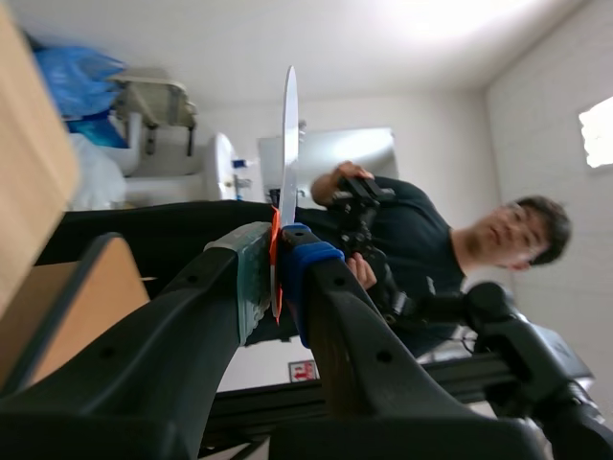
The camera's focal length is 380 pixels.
which is nearer, point [406, 154] or point [314, 336]
Format: JSON
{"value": "point [314, 336]"}
For my depth test, please say which of point [90, 192] and point [456, 105] is the farther object. Format: JSON
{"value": "point [456, 105]"}
Estimate how far from the lens point [195, 358] is. (in cm) Format: JSON
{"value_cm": 8}
